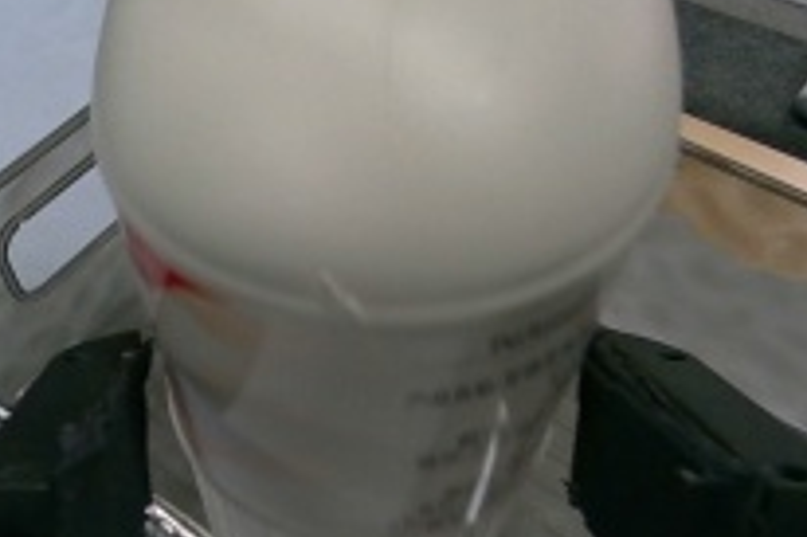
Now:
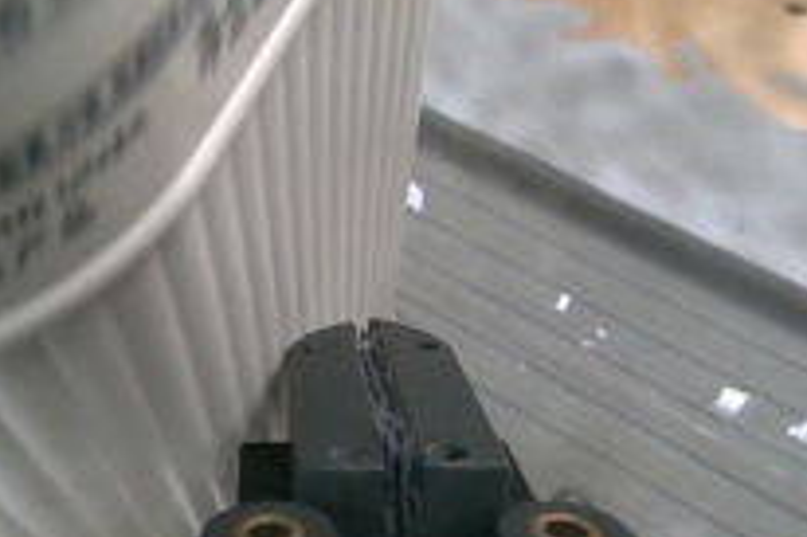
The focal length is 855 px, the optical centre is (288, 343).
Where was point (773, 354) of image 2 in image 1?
hidden
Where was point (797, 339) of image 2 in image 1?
hidden
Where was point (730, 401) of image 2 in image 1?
hidden
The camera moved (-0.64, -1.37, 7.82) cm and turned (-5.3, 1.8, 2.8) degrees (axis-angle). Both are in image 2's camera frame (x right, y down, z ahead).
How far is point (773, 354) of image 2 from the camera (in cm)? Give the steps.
Same point in image 1: hidden, so can't triangulate
Estimated depth ≈ 17.6 cm
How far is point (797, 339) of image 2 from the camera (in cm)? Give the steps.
Same point in image 1: hidden, so can't triangulate
Estimated depth ≈ 17.8 cm
